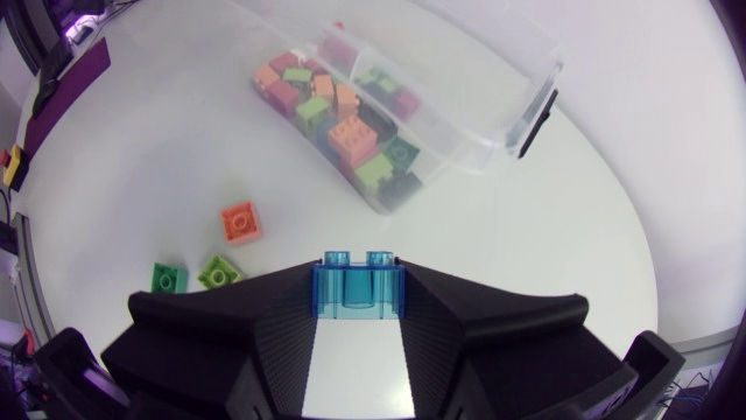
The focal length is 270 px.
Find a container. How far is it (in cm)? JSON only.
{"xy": [410, 82], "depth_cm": 9.2}
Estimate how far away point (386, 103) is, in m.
0.101
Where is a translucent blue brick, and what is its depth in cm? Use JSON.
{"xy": [358, 287], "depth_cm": 8.7}
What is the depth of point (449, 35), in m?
0.398
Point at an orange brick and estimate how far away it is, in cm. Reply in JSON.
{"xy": [351, 138], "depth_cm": 19.3}
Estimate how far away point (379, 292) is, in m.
0.087
